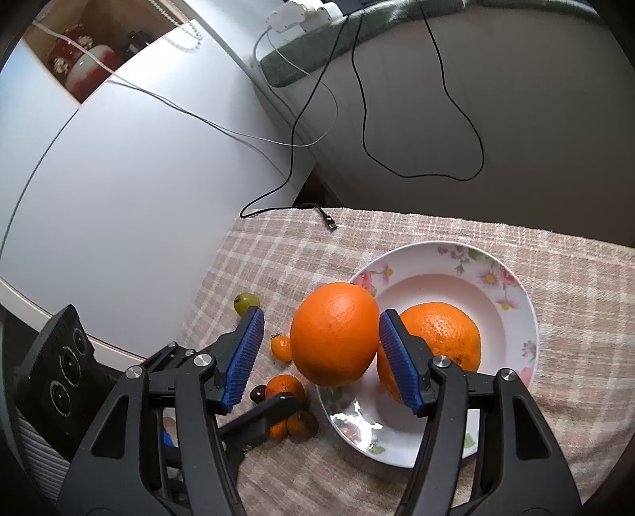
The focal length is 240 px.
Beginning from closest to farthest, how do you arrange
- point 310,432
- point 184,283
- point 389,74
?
1. point 310,432
2. point 389,74
3. point 184,283

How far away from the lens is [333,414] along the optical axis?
163mm

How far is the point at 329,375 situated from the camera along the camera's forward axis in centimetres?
14.2

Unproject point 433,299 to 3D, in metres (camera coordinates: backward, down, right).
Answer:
(-0.193, 0.042, 0.099)

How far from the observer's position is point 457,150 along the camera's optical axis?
41.1cm

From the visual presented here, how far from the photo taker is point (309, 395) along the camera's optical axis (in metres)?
0.213

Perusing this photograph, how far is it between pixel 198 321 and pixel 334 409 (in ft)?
0.967

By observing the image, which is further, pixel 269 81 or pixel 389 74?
pixel 269 81

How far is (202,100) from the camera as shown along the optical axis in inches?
15.08

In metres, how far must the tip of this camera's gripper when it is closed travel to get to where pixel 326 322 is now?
0.021

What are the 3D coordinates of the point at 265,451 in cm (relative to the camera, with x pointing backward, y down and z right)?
(-19.2, 21.7, -5.8)

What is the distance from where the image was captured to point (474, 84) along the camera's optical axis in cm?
26.9

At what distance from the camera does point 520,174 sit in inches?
14.26

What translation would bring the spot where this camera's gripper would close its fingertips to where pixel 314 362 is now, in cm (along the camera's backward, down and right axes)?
(-1.5, 3.5, -0.4)

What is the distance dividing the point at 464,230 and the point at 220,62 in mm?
559

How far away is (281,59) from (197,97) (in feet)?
0.603

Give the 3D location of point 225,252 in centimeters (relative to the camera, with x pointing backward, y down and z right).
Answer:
(-42.4, 0.3, -17.1)

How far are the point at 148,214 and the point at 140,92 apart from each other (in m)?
0.235

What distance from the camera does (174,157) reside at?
37.1 cm

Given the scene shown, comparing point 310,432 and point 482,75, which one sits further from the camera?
point 482,75

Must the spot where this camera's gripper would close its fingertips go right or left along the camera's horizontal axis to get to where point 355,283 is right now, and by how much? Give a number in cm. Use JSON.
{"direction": "right", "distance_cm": 3.1}

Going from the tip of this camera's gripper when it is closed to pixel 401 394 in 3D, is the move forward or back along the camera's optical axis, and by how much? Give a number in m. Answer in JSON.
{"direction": "back", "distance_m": 0.054}

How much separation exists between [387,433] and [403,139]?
50.3 centimetres

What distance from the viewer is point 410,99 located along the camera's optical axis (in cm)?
36.2

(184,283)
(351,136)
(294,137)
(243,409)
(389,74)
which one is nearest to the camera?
(243,409)

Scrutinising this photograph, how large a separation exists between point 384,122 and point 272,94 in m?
0.264

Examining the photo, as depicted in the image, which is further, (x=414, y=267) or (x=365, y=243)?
(x=365, y=243)
